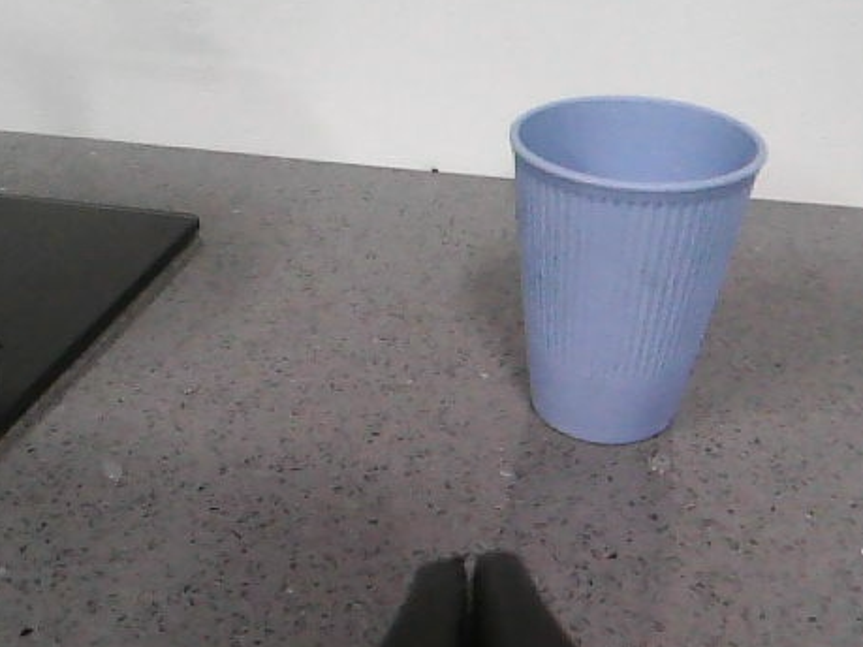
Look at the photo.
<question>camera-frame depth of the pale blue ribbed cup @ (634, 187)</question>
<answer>That's 262 mm.</answer>
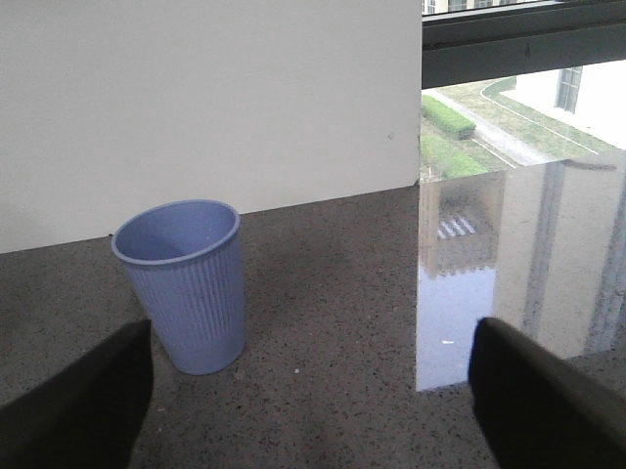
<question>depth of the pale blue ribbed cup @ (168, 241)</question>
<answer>That's 348 mm.</answer>
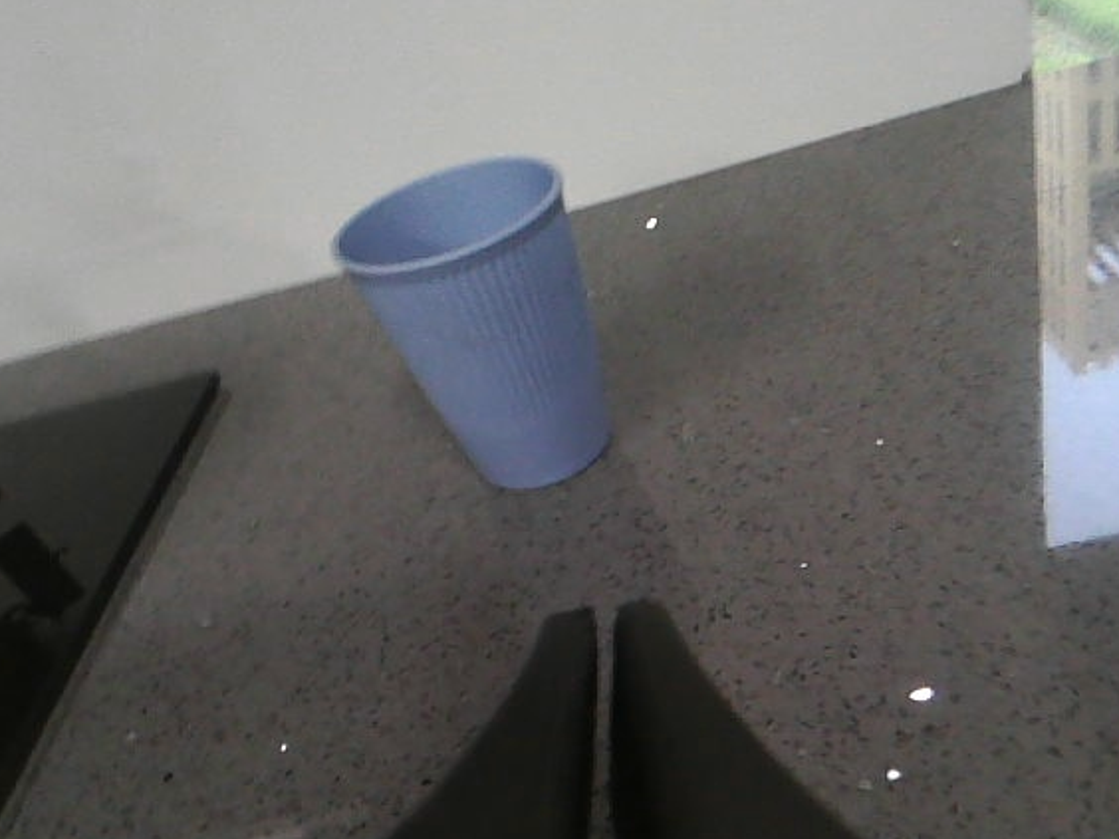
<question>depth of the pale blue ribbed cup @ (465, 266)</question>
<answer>That's 294 mm.</answer>
